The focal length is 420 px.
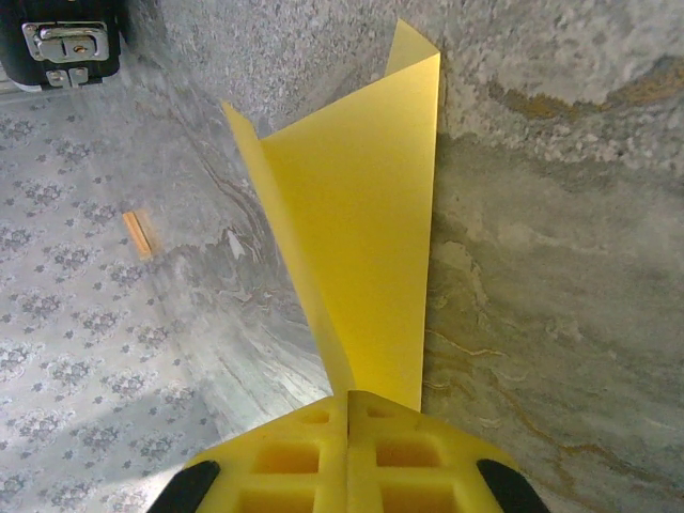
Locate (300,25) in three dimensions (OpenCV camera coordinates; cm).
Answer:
(-1.2, -6.5, 11.7)

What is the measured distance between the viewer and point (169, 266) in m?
0.480

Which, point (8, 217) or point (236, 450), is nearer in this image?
point (236, 450)

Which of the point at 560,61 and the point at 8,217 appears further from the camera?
the point at 8,217

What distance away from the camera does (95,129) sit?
1.888 ft

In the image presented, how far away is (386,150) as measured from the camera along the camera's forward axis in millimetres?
104

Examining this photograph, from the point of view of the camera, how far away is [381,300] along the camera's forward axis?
12.7cm

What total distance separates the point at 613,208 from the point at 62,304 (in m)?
0.783

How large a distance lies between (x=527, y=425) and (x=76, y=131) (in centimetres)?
83.5

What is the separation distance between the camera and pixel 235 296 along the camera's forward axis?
0.284 m

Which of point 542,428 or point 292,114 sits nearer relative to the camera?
point 542,428

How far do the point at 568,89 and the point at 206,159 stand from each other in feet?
0.647

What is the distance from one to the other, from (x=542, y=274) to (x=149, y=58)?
25.7cm

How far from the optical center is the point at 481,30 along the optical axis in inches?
2.94

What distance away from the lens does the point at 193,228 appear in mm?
308

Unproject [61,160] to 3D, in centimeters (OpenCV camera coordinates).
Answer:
(-47.5, -16.2, 69.6)

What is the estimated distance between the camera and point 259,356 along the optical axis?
11.54 inches

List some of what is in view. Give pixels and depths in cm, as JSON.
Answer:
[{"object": "paper", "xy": [363, 214], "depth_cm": 11.9}]
